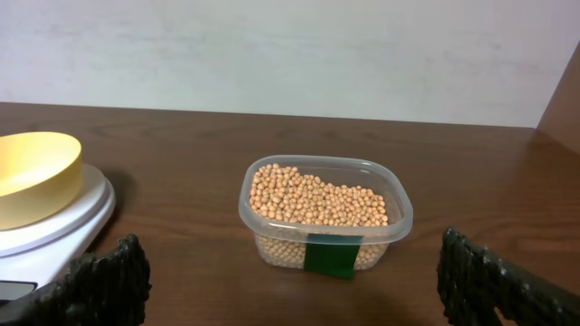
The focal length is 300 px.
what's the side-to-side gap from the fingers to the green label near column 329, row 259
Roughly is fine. Something like 0.04 metres right.
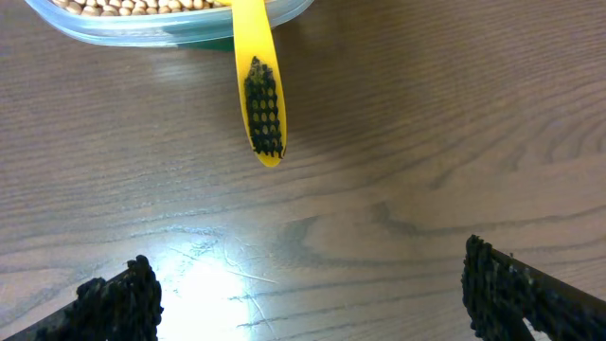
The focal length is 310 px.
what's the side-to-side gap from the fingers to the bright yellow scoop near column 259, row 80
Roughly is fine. Something like 0.02 metres left.
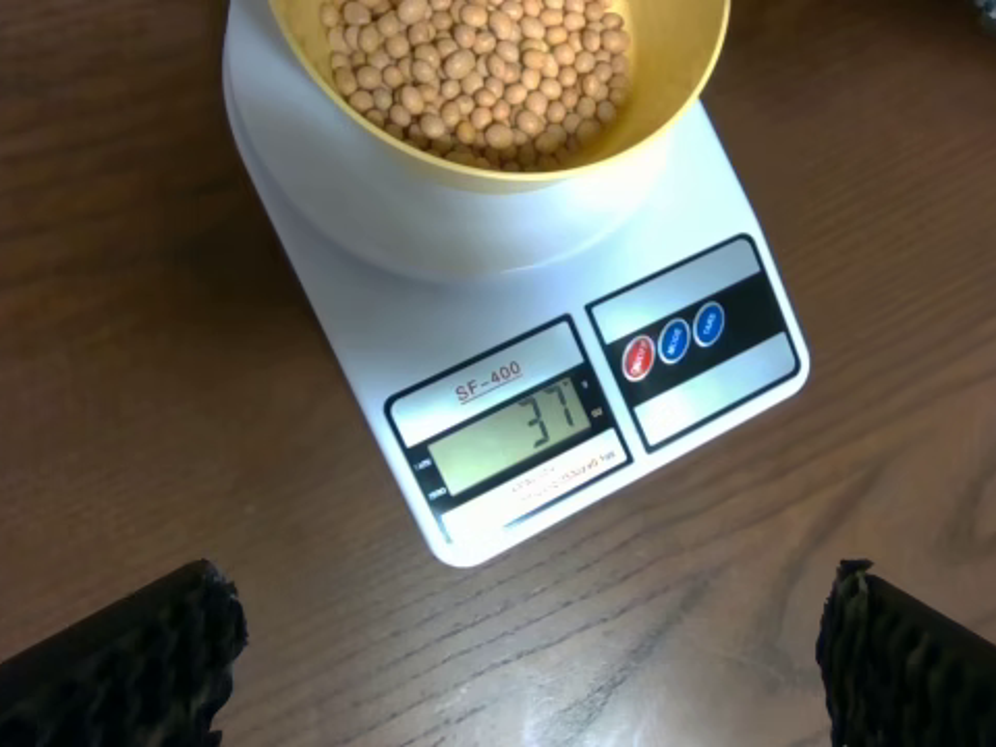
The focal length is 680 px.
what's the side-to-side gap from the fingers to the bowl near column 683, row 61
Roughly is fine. Something like 0.04 metres right.
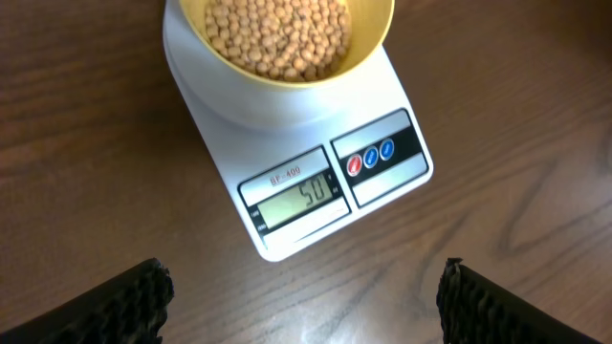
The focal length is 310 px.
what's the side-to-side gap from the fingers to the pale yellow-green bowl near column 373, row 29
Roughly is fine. Something like 0.04 metres right.
